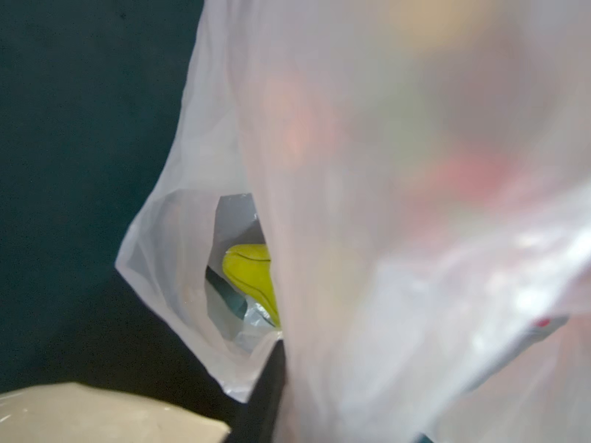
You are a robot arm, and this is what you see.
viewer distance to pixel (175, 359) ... 18.3 cm
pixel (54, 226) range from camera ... 17.0 cm
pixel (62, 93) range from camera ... 16.5 cm
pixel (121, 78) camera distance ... 16.7 cm
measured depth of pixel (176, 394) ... 18.5 cm
